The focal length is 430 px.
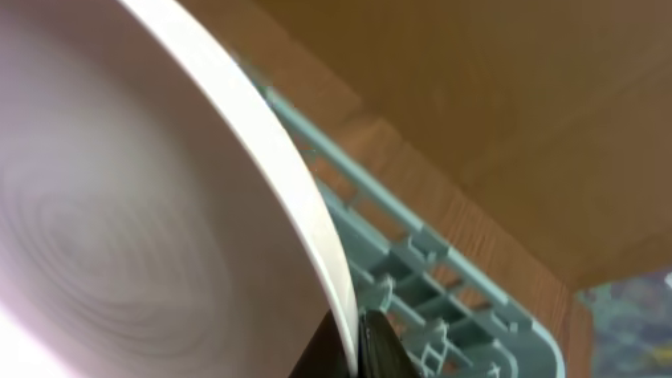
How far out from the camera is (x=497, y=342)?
14.25 inches

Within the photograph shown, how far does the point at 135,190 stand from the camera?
123mm

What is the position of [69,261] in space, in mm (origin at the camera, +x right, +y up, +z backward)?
(-90, -25, -149)

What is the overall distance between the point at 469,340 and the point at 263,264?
31.5 centimetres

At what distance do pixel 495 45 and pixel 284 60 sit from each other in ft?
0.772

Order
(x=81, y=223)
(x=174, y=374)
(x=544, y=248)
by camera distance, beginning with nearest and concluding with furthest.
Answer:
(x=81, y=223) < (x=174, y=374) < (x=544, y=248)

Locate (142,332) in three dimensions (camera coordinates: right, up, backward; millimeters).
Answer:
(-69, -51, -157)

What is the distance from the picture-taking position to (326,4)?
48.5 centimetres

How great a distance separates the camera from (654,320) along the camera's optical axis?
51.2cm

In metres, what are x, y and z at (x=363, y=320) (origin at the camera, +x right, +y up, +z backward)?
(0.006, -0.026, -0.086)

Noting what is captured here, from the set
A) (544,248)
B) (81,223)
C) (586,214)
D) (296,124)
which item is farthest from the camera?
(544,248)

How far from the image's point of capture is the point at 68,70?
0.108 meters

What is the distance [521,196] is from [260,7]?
15.47 inches

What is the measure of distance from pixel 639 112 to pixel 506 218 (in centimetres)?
19.2

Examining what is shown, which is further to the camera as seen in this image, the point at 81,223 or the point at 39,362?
the point at 39,362

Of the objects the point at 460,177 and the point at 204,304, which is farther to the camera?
the point at 460,177

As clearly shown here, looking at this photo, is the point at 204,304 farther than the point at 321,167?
No

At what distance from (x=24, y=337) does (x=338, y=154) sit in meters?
0.214

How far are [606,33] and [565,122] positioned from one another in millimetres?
94

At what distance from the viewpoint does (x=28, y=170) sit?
132mm

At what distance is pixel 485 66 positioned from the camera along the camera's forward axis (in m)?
0.435

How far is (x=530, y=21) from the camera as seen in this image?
390 mm

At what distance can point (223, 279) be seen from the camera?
12.8 cm
